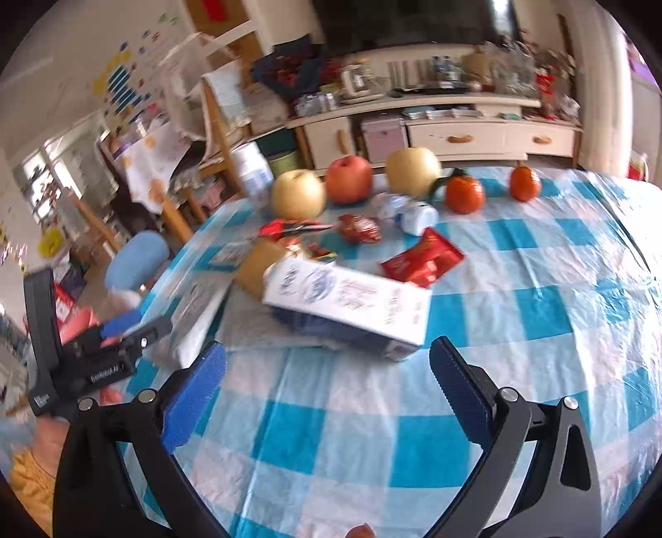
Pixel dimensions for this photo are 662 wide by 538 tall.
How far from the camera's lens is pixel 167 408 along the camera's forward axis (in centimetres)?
6.0

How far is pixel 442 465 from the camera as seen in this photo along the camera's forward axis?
12.1 centimetres

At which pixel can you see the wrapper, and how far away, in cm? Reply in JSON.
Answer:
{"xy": [422, 259], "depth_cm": 22.9}

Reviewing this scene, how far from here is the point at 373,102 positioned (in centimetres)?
109.7

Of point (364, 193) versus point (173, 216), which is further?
point (173, 216)

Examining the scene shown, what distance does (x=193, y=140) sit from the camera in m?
1.130

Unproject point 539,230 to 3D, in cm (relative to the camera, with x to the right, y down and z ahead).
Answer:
(26.4, -5.0, 23.1)

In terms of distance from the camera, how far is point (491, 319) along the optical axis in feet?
0.612

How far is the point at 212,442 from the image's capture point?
0.566 ft

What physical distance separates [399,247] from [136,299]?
46.2 cm

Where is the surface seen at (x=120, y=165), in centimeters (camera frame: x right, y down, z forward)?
(-111.7, -56.7, 94.2)

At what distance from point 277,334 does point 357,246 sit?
0.481ft

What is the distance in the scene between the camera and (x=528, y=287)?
0.191 metres

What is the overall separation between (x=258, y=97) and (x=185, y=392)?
1673mm

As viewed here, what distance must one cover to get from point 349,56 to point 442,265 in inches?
59.64

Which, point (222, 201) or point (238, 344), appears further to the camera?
point (222, 201)

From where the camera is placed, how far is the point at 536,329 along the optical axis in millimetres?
161

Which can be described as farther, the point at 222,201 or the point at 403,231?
the point at 222,201
